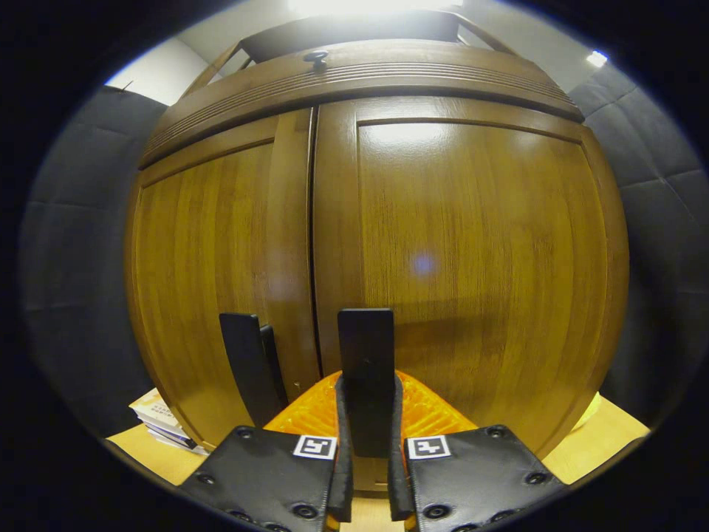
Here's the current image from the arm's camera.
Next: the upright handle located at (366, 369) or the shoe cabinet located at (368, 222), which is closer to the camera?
the upright handle
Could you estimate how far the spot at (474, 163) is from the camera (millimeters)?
roughly 138 millimeters
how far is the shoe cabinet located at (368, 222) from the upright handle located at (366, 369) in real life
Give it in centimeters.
roughly 10.3 centimeters
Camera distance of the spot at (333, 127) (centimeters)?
roughly 15.6 centimeters
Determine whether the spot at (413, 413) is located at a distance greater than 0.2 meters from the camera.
no
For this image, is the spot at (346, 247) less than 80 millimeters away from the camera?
no
